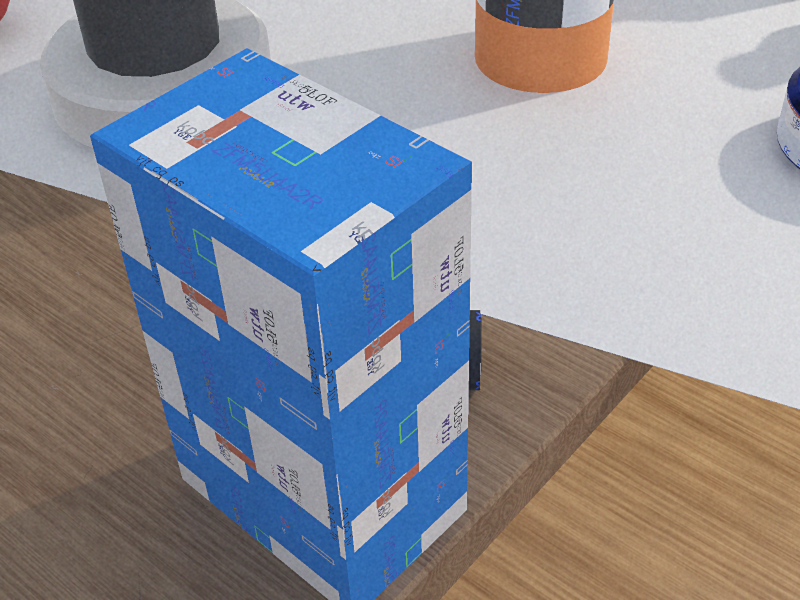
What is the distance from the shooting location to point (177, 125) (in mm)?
328

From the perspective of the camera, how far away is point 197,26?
58.1cm

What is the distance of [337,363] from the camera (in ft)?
1.010

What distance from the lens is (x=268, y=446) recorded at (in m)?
0.361

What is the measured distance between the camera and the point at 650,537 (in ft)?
4.035

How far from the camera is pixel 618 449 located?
4.324 feet

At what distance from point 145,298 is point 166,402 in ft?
0.178

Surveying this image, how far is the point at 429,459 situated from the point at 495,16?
30.8 cm

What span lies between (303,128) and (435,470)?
0.131m

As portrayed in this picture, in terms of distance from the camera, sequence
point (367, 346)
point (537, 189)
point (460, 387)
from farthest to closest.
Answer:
point (537, 189)
point (460, 387)
point (367, 346)

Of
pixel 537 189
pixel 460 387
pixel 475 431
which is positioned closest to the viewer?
pixel 460 387

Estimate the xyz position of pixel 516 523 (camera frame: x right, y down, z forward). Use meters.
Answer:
(0.129, 0.247, 1.248)

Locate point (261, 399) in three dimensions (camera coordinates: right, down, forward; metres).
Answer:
(-0.042, 0.030, 0.344)

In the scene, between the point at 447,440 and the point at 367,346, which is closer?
the point at 367,346

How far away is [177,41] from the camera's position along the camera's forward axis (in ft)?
1.890

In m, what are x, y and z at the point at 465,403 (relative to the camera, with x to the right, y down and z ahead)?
(0.022, 0.035, 0.381)

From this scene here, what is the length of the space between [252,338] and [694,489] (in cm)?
104.0

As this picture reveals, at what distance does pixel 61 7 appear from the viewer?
0.709 meters

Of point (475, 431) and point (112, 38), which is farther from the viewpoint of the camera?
point (112, 38)

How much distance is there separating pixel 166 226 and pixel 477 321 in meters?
0.163

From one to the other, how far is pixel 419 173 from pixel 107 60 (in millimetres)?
329

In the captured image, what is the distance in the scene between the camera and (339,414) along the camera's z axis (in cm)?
32.1
